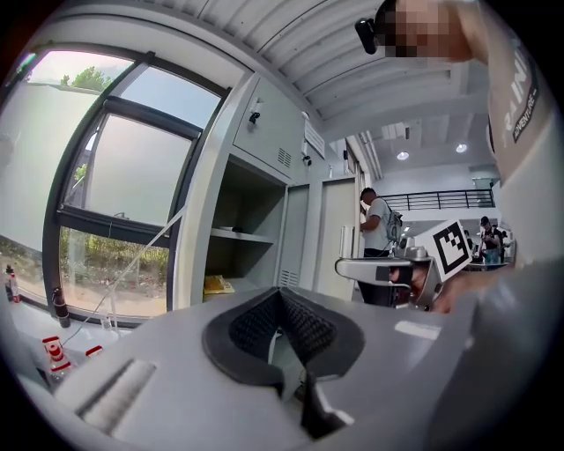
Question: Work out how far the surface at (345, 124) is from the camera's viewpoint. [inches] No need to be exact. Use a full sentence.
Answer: The estimated depth of the surface at (345, 124) from the camera is 53 in.

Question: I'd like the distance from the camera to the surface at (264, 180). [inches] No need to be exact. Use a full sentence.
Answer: The camera is separated from the surface at (264, 180) by 18 in.

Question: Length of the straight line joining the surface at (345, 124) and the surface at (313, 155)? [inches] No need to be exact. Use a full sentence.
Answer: The 3D distance between the surface at (345, 124) and the surface at (313, 155) comes to 51 in.

